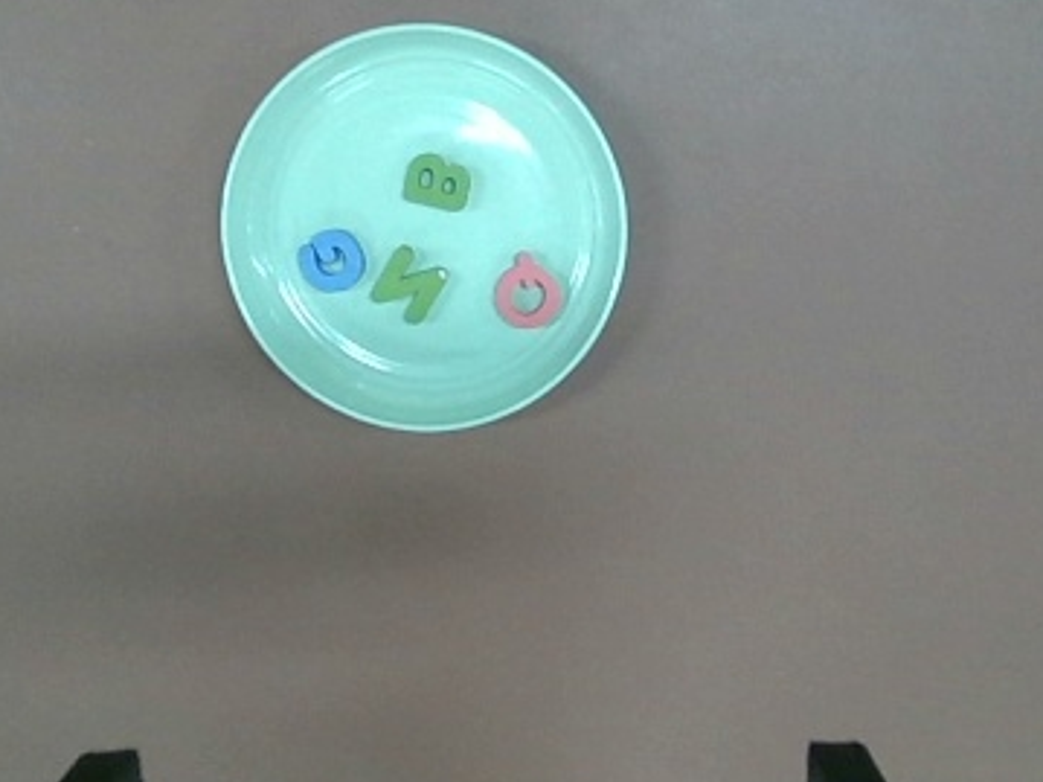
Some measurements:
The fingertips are 42.3cm off the work surface.
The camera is 57.3cm above the work surface.
